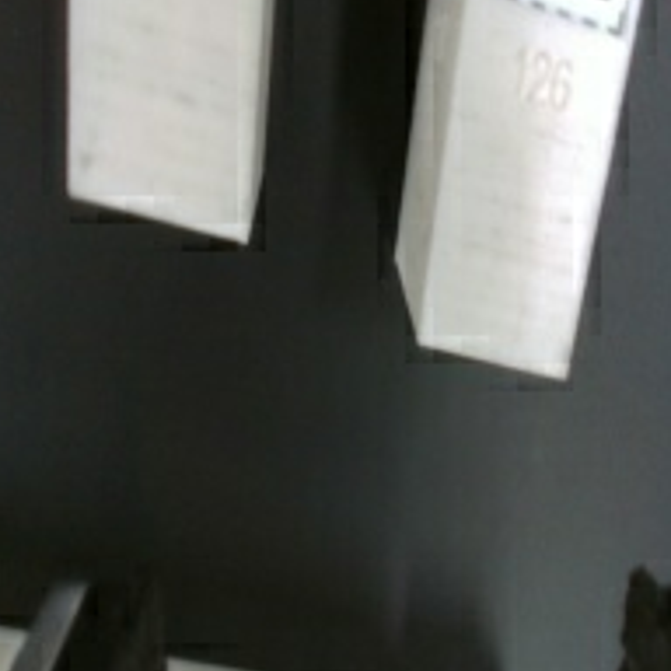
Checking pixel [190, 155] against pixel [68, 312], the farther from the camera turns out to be pixel [68, 312].
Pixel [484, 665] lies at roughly 16.2cm from the camera.
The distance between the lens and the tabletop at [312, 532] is 14.9cm.
